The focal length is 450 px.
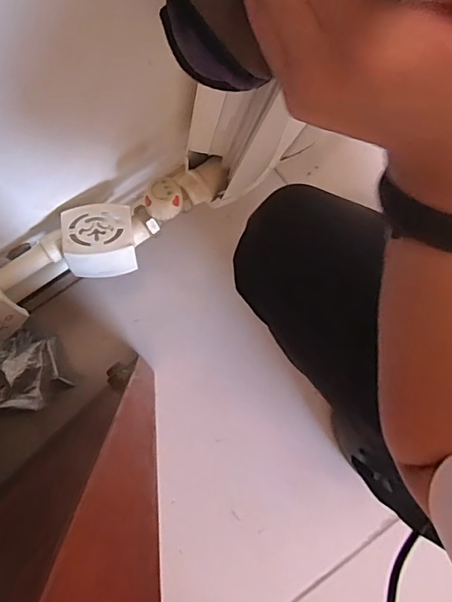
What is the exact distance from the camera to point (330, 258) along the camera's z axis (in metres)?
0.61

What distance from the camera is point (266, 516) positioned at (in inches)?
30.33

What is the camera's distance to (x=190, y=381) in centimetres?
76.8

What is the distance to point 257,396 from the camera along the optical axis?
802 mm

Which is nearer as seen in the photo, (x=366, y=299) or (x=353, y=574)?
(x=366, y=299)

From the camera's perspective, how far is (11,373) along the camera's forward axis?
0.65 metres

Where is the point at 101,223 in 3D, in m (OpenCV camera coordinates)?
(-0.139, -0.088, 0.473)

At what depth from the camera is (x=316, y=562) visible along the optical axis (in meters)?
0.78

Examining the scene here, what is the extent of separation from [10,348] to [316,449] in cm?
51.4

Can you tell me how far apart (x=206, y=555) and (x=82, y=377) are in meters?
0.30

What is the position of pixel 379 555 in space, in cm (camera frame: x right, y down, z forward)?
(20.4, 35.2, 78.3)

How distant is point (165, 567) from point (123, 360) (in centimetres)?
27.9

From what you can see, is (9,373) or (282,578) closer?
(9,373)

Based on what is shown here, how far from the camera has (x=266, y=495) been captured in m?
0.78

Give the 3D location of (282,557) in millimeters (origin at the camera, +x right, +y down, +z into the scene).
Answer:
(67, 359, 760)

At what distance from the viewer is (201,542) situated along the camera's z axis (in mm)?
704

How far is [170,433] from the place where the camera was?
2.407 ft

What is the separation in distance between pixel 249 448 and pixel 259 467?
0.098 ft

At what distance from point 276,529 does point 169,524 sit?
176 millimetres

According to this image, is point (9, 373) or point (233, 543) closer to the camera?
point (9, 373)

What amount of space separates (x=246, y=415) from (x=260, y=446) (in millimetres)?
51
